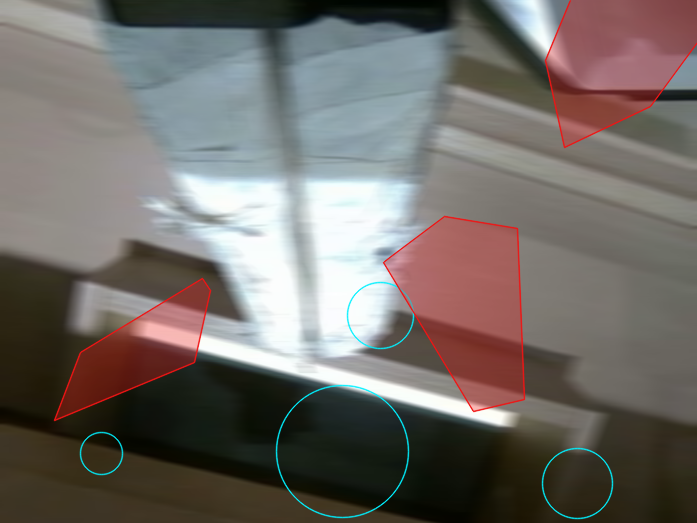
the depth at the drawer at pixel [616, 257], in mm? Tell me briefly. Roughly 594 millimetres.
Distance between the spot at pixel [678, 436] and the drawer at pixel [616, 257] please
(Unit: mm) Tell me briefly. About 197 millimetres apart.
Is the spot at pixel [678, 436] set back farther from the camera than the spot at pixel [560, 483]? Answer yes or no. Yes
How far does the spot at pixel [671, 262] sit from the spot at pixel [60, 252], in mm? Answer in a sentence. That's roughly 577 millimetres.
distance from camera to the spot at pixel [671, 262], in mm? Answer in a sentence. The camera is 594 millimetres from the spot at pixel [671, 262].
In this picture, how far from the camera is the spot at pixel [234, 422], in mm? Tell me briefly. Looks like 642 millimetres.
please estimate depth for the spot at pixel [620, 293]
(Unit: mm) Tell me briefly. Looks like 600 millimetres.
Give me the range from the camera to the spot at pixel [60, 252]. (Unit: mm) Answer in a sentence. The depth is 614 millimetres.
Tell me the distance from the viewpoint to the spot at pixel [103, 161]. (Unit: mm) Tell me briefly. Close to 598 millimetres.
